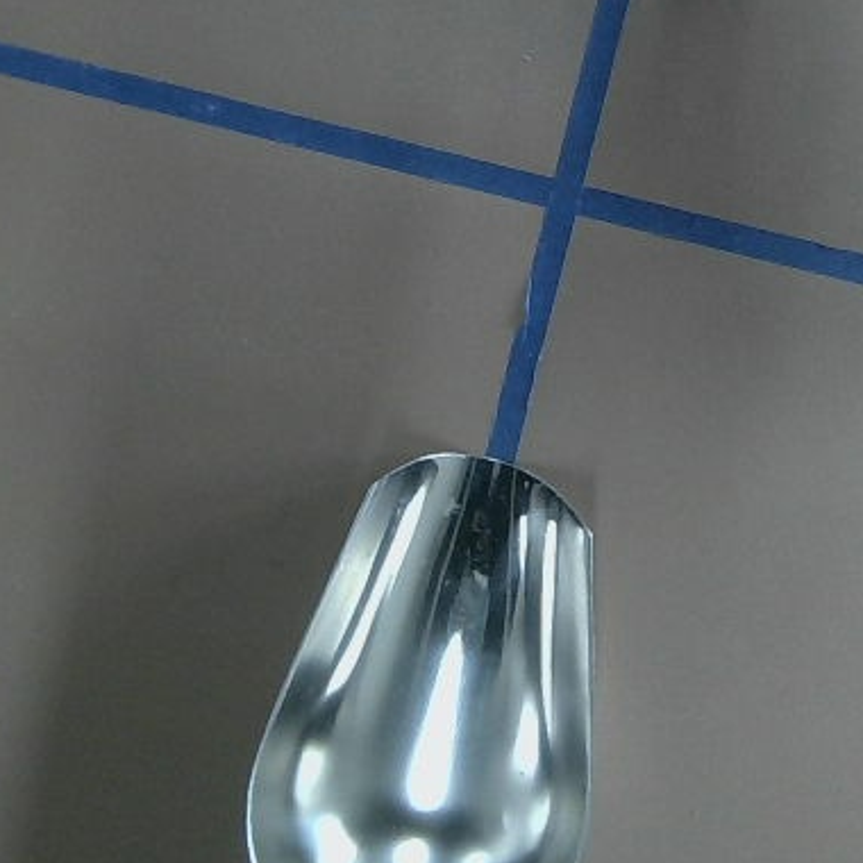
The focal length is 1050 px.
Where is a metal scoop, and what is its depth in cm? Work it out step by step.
Position in the image: (425, 741)
Edge pixels: (291, 668), (591, 668)
Size in pixels = 591 - 291 = 300 px
Actual size: about 9.0 cm
Distance = focal length * actual size / size in pixels = 1050 * 9.0 / 300 = 31.5 cm
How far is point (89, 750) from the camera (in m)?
0.332
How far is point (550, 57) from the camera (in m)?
0.343
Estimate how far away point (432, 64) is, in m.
0.342
